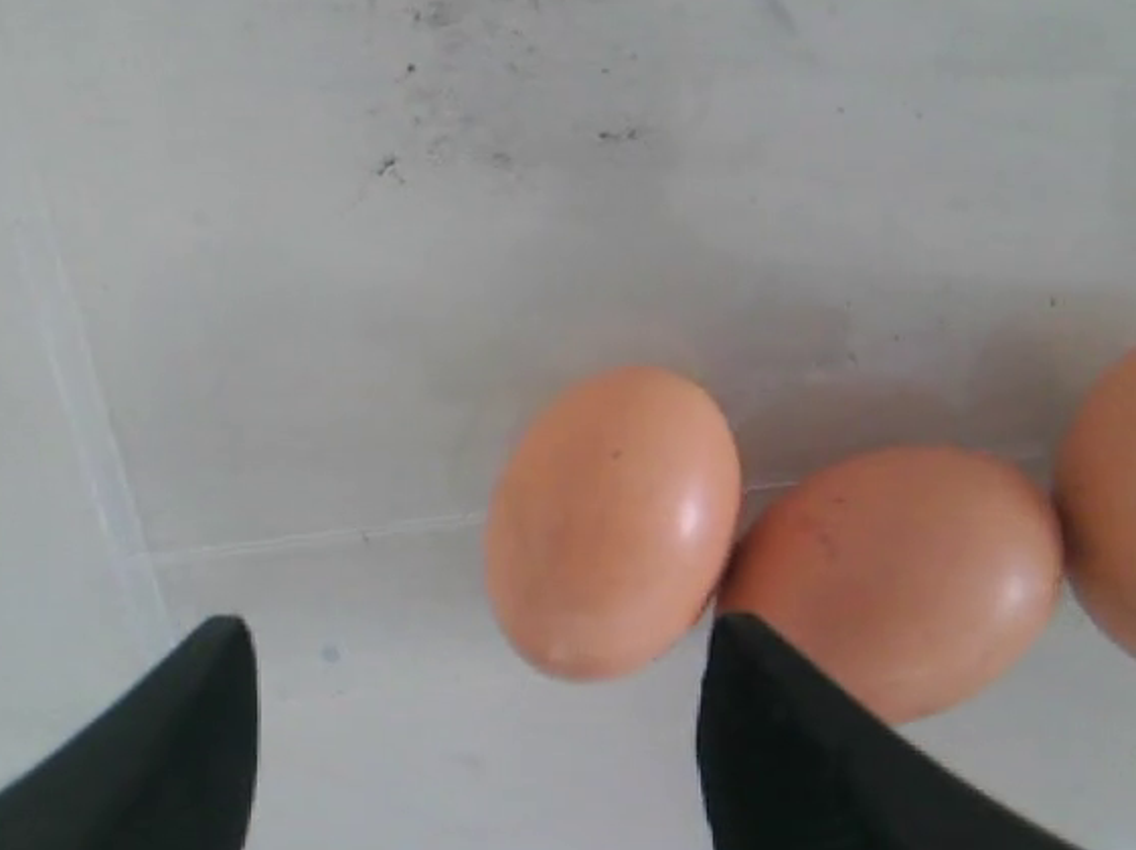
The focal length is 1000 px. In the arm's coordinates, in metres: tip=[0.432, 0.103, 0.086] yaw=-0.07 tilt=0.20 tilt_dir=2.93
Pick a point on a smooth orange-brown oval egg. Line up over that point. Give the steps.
Smooth orange-brown oval egg: pixel (616, 502)
Where the gripper would land: (533, 527)
Gap right in the picture: about 0.014 m
Gap up in the picture: about 0.006 m
Picture right, in the arm's axes = (cos(yaw), sin(yaw)) = (cos(-0.07), sin(-0.07)) = (0.998, -0.070)
Picture up, in the arm's axes = (-sin(yaw), cos(yaw)) = (0.070, 0.998)
Move = gap right * picture right + gap up * picture up = 0.014 * (0.998, -0.070) + 0.006 * (0.070, 0.998) = (0.014, 0.005) m
New position = tip + move = (0.432, 0.103) + (0.014, 0.005) = (0.446, 0.108) m
Length of the move = sqrt(0.014^2 + 0.005^2) = 0.015 m
Lined up before moving (within 0.02 m)? 0.015 < 0.02, so yes
